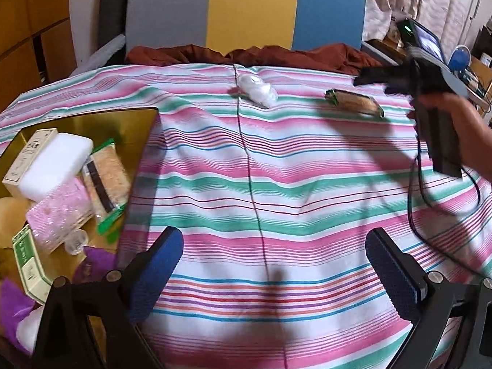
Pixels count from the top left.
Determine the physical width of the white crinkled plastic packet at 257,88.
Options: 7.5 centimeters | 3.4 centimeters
3.4 centimeters
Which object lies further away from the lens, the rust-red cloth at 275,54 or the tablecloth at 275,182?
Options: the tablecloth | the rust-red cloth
the rust-red cloth
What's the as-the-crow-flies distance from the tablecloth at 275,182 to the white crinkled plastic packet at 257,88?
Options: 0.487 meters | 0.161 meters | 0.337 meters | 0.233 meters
0.161 meters
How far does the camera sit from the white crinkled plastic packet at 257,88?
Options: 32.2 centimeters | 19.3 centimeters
32.2 centimeters
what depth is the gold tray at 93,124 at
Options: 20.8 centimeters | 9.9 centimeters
20.8 centimeters
